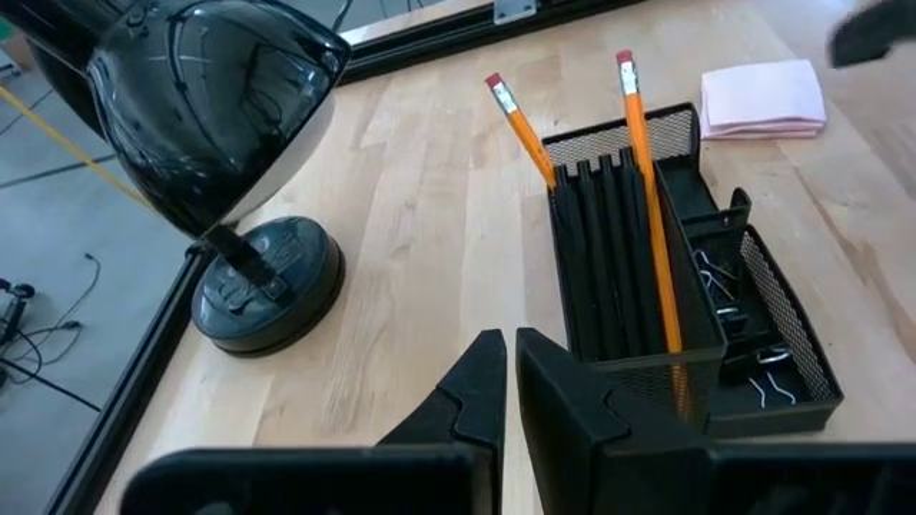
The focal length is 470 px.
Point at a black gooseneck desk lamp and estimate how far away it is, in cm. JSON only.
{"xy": [211, 73], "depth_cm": 20.0}
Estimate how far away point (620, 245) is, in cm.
21.4
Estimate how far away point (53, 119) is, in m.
3.884
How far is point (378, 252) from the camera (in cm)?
39.1
